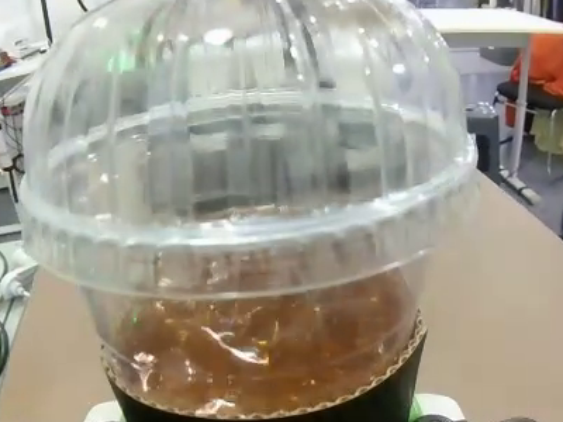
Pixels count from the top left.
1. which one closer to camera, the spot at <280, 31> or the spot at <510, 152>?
the spot at <280, 31>
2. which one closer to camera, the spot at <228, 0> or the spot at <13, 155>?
the spot at <228, 0>
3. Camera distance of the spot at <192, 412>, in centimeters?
about 8.3cm
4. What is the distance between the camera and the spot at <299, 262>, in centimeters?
about 7.4cm
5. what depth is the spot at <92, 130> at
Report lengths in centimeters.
about 7.9cm
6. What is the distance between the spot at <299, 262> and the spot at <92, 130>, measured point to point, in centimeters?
about 4.0cm
